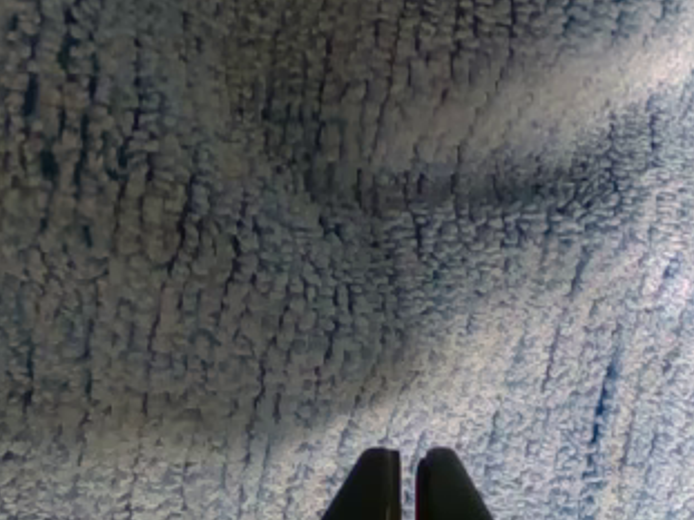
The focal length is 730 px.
lens-to-spot at 469,228 distance:
114 mm
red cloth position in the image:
not visible
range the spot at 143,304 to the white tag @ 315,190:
white tag not visible
